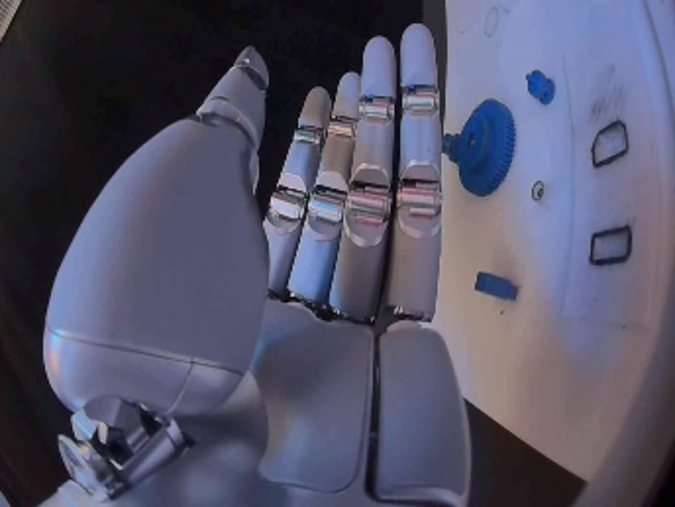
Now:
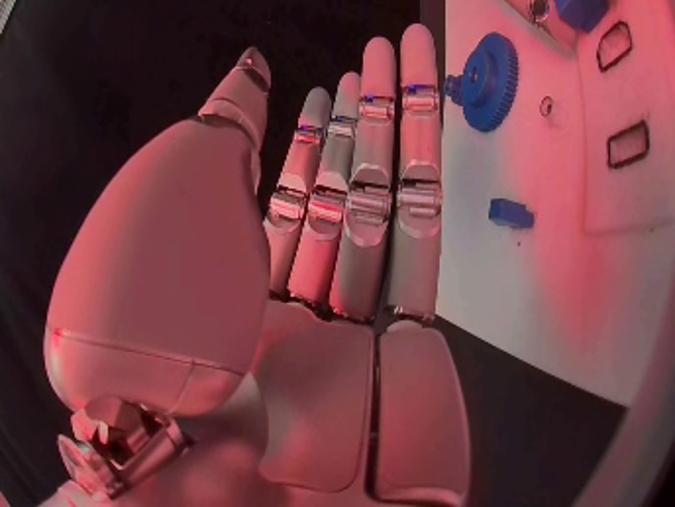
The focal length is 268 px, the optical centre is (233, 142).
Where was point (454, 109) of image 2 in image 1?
[450, 166]
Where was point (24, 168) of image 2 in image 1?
[20, 175]
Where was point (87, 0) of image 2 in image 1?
[90, 12]
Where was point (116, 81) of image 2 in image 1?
[116, 98]
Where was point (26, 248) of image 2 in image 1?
[19, 256]
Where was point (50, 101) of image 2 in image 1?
[48, 111]
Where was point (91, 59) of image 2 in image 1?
[91, 73]
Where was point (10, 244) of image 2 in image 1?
[4, 250]
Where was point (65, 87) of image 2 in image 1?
[65, 98]
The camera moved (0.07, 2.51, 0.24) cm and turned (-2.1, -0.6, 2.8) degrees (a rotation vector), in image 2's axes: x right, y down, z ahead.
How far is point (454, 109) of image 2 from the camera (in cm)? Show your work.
Same point in image 1: (450, 166)
Lens distortion: too large to triangulate
Depth ≈ 20.6 cm
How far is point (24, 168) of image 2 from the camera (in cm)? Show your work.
Same point in image 1: (20, 175)
Lens distortion: too large to triangulate
Depth ≈ 65.8 cm
